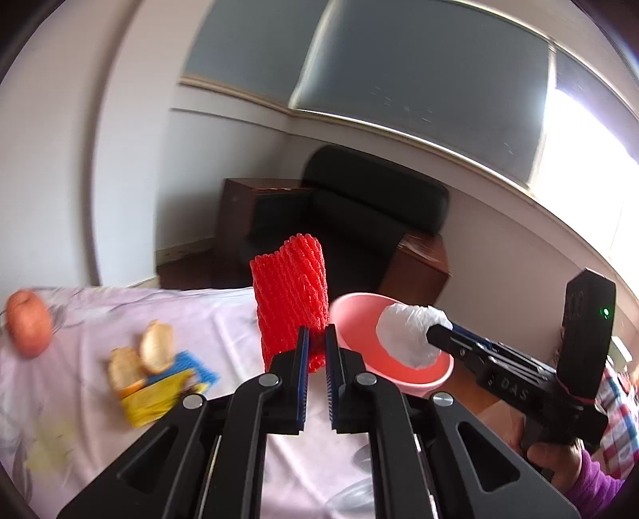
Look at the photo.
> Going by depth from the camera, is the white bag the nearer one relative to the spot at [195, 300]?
yep
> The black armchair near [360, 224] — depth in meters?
Close to 1.169 metres.
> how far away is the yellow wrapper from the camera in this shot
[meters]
Somewhere near 0.175 metres.
